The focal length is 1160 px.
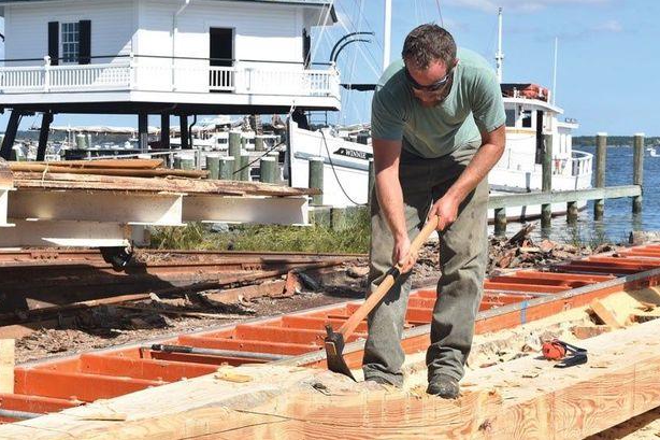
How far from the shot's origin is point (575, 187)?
42.4 m

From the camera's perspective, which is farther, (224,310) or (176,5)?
(176,5)

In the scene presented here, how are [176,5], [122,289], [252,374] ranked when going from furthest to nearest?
[176,5], [122,289], [252,374]

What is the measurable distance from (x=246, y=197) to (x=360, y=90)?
84.5ft

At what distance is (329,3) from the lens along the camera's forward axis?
3203 centimetres

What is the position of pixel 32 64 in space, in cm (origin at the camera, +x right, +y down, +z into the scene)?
(-812, -426, 3162)

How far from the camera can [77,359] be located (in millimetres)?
7602

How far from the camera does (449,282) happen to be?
6.07m

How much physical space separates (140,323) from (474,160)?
635 cm

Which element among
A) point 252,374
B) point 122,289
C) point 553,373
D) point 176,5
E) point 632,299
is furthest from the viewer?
point 176,5

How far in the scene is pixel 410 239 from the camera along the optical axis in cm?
600

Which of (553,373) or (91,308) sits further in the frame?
(91,308)

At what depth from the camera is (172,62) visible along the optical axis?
1175 inches

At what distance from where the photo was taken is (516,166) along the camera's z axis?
3841 centimetres

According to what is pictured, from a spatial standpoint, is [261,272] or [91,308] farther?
[261,272]

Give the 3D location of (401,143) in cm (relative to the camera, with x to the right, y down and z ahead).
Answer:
(36, -39, 589)

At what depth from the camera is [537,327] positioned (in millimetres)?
9555

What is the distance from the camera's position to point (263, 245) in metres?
19.1

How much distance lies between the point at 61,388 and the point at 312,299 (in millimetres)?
6862

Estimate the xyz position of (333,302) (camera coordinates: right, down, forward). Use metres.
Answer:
(0.04, 0.95, 13.23)

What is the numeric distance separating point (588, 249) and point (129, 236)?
10164mm

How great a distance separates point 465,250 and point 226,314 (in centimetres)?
651

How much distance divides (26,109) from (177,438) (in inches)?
1093
